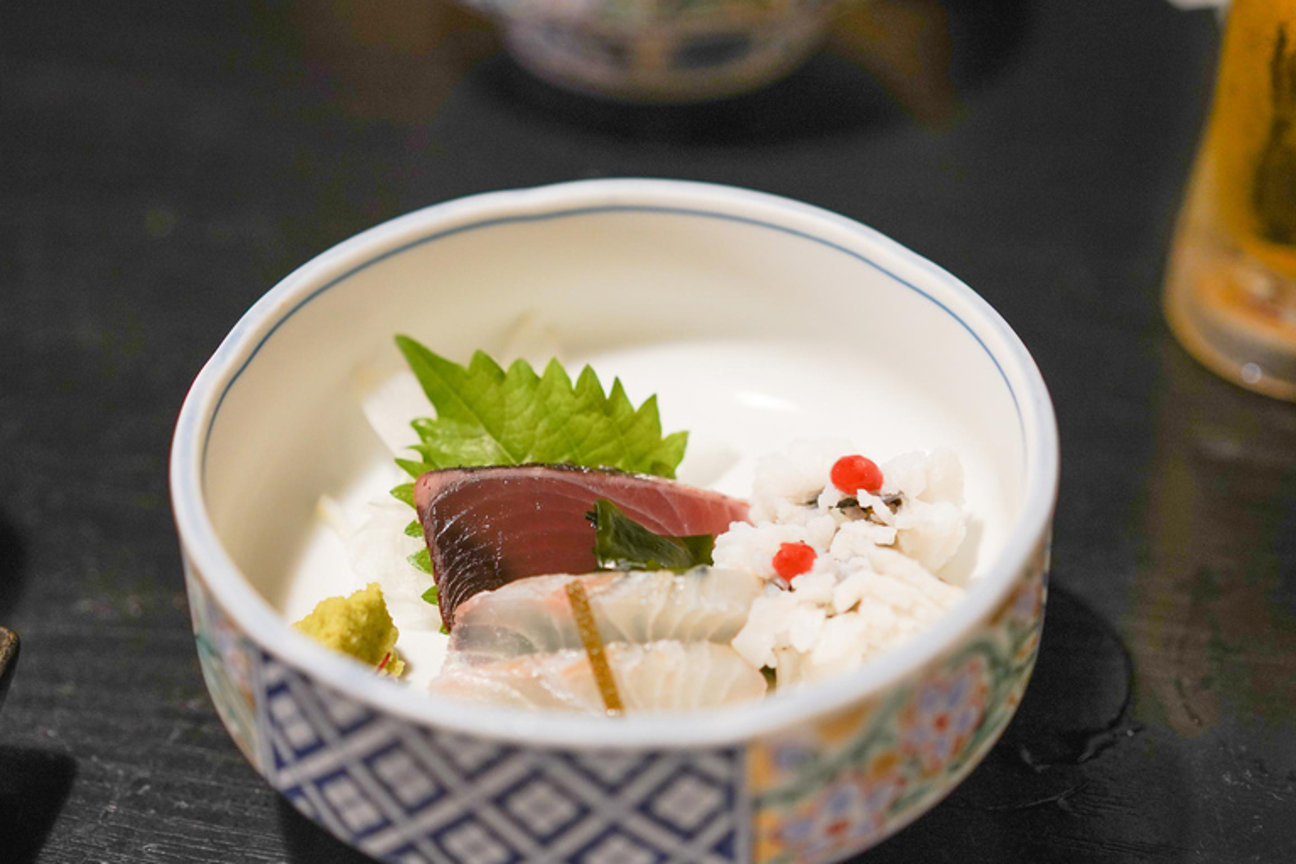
Question: What's the real length of the white fish sashimi slice at 630,672, longest dimension?
Answer: 2.0in

Question: Looking at this picture, how long is the pink-skinned fish slice at 542,520?
Answer: 2.2in

